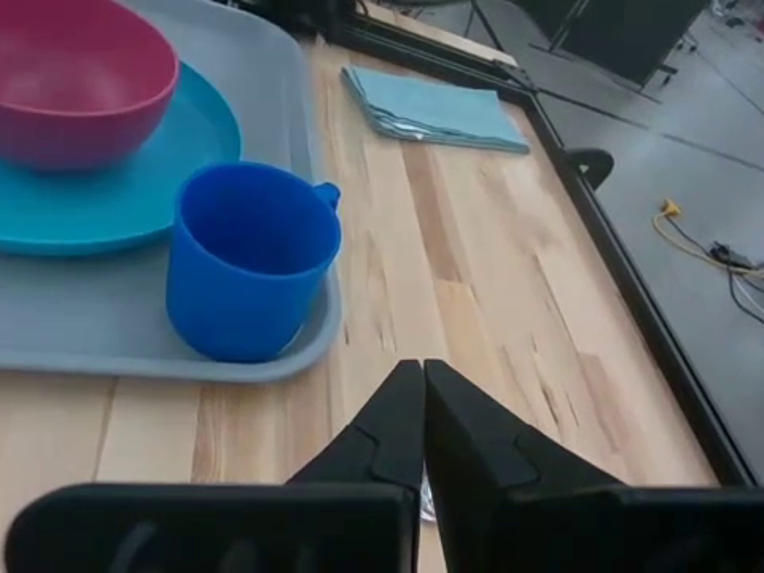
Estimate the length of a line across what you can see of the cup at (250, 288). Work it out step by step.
Actual span ≈ 11.1 cm
Edge pixels: (242, 360), (265, 165)
Span in the image = sqrt((265 - 242)^2 + (360 - 165)^2) = 196 px
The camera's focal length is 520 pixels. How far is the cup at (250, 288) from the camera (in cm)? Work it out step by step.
Distance = focal length * actual span / span in the image = 520 * 11.1 / 196 = 29.4 cm
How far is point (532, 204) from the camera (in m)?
0.58
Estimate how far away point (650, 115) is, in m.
3.90
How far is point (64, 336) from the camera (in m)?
0.29
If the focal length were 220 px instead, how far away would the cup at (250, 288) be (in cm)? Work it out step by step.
Distance = focal length * actual span / span in the image = 220 * 11.1 / 196 = 12.5 cm
